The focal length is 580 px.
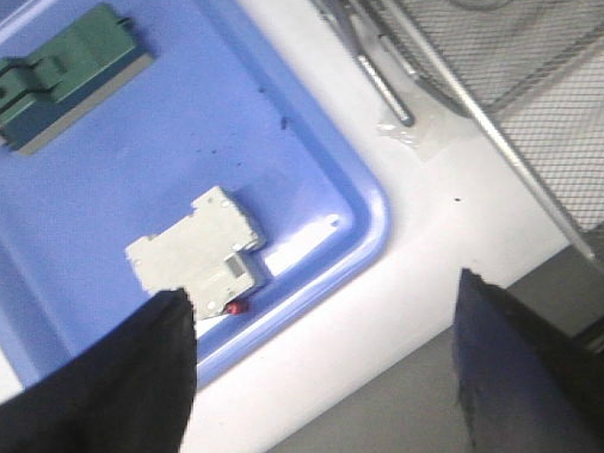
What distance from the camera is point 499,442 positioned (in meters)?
0.100

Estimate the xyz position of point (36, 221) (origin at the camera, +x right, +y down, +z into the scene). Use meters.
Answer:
(-0.188, -0.004, 0.427)

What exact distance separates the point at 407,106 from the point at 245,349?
0.192 metres

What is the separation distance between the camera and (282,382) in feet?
1.280

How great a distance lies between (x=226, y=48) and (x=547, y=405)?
37.4 centimetres

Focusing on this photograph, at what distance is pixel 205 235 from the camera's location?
1.207 ft

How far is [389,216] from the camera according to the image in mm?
362

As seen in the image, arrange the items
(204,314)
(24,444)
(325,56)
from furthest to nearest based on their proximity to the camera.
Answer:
1. (325,56)
2. (204,314)
3. (24,444)

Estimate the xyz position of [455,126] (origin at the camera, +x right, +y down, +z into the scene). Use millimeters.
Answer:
(103, -67, 387)

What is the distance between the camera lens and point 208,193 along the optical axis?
1.211 ft

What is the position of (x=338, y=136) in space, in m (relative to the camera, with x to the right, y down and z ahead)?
(0.023, -0.057, 0.368)

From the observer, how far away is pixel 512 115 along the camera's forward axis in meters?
0.381

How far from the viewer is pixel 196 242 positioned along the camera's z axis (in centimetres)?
36.9

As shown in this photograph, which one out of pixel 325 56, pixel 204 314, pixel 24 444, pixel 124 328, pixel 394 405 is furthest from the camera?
pixel 394 405

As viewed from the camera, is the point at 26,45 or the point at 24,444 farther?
the point at 26,45

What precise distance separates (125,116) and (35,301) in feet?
0.468

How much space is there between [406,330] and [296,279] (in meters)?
0.078

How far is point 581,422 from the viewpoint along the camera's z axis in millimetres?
72

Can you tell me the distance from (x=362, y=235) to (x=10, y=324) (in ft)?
0.778

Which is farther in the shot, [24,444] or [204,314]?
[204,314]

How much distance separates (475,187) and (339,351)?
0.456ft

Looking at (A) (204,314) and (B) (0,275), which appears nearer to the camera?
(A) (204,314)

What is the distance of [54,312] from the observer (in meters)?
0.419
